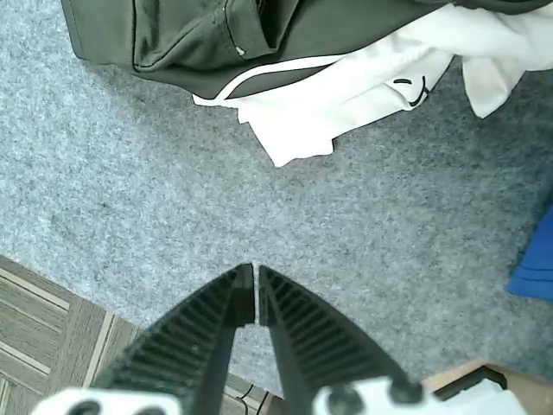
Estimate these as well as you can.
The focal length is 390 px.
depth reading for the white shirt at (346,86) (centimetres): 20.5
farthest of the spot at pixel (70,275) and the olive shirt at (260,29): spot at pixel (70,275)
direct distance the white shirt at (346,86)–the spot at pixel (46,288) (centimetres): 121.2
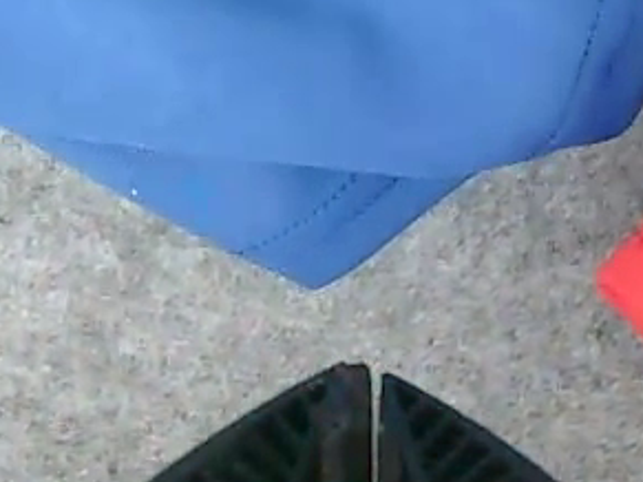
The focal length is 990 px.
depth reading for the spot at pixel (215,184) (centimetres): 19.4
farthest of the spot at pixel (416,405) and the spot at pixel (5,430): spot at pixel (5,430)
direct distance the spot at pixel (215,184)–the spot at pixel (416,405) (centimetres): 8.2
